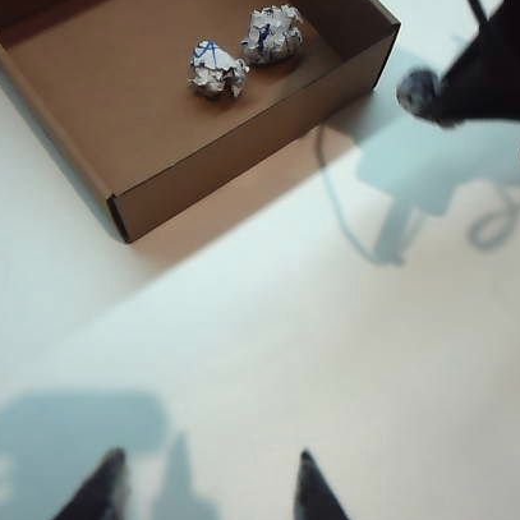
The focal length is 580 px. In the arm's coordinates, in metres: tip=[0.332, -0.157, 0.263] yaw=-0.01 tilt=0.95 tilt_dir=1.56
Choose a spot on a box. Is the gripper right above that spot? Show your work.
Box: pixel (92, 19)
Where the gripper would land: (241, 504)
Offset right in the image ≈ -0.117 m
Offset up in the image ≈ 0.307 m
Image right, in the arm's axes = (cos(yaw), sin(yaw)) = (cos(-0.01), sin(-0.01)) = (1.000, -0.010)
Image up, in the arm's axes = (-sin(yaw), cos(yaw)) = (0.010, 1.000)
Move = offset right × image right + offset up × image up = -0.117 × (1.000, -0.010) + 0.307 × (0.010, 1.000) = (-0.114, 0.308) m
Target = tip + move = (0.332, -0.157) + (-0.114, 0.308) = (0.218, 0.151) m
Length of the move = √((-0.114)² + 0.308²) = 0.328 m
Lined up (within 0.02 m)? 0.328 ≥ 0.02, so no
